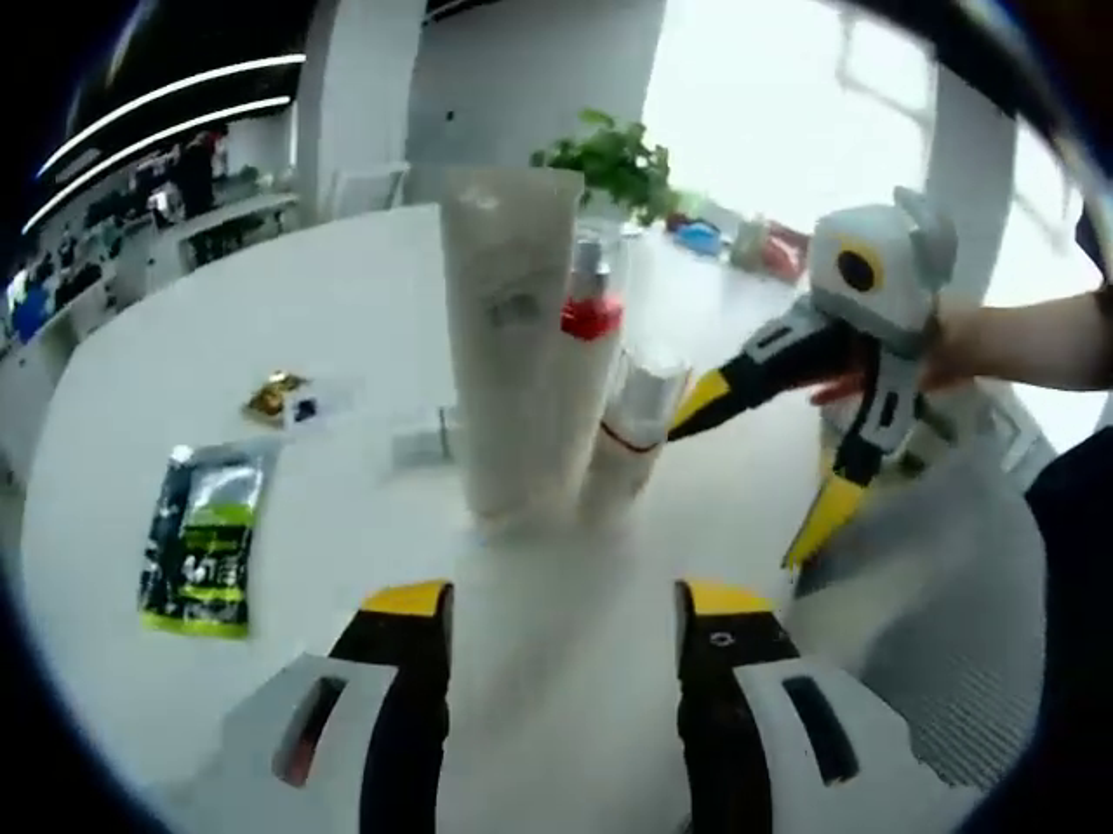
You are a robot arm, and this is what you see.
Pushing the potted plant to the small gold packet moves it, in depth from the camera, closer
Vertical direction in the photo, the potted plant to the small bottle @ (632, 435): down.
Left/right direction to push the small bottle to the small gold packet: left.
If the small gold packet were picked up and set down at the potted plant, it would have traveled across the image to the right.
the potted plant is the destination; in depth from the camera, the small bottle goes farther
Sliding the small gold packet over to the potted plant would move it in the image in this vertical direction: up.
